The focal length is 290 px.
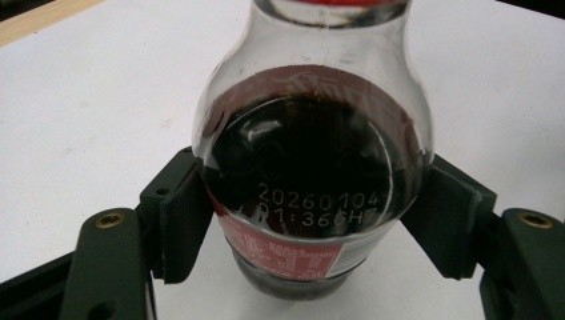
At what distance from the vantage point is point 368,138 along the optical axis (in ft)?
0.214

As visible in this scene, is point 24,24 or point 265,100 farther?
point 24,24

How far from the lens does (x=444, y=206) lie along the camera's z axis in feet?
0.277

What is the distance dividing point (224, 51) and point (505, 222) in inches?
11.27

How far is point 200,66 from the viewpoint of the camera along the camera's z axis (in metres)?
0.286

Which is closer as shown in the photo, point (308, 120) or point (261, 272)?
point (308, 120)

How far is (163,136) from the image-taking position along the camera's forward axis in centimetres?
23.6

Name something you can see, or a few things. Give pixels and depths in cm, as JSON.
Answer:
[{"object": "bottle", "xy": [313, 166], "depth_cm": 6.6}]

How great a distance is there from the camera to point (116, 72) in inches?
10.99

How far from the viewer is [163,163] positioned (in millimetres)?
222

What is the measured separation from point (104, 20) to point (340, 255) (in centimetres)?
37.9

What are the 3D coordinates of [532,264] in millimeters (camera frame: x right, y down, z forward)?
(49, 20, 56)

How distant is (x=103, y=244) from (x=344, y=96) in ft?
0.206

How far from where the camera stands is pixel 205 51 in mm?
298

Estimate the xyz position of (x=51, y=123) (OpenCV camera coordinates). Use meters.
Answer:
(-0.196, -0.031, 0.242)

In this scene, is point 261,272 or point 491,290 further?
point 261,272

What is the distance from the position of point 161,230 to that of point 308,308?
0.125 meters

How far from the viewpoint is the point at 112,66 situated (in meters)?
0.284
